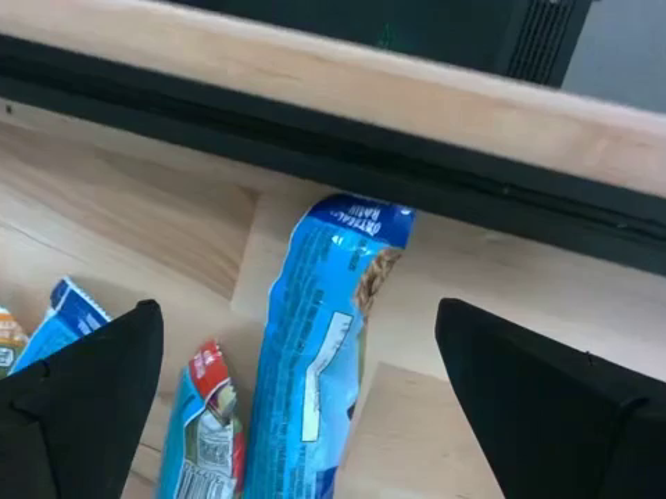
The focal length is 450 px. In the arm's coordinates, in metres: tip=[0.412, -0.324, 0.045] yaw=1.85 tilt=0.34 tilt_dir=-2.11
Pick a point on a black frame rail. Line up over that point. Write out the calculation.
Black frame rail: pixel (650, 233)
Spot straight below the gripper: (322, 304)
Offset right in the picture ≈ 0.086 m
Offset up in the picture ≈ 0.021 m
Picture right, in the arm's axes = (cos(yaw), sin(yaw)) = (cos(1.85), sin(1.85)) = (-0.276, 0.961)
Picture up, in the arm's axes = (-sin(yaw), cos(yaw)) = (-0.961, -0.276)
Move = offset right × picture right + offset up × picture up = 0.086 × (-0.276, 0.961) + 0.021 × (-0.961, -0.276) = (-0.044, 0.077) m
Target = tip + move = (0.412, -0.324) + (-0.044, 0.077) = (0.368, -0.247) m
Distance to move = √((-0.044)² + 0.077²) = 0.089 m
Lined up to begin with (within 0.02 m)? 0.089 ≥ 0.02, so no
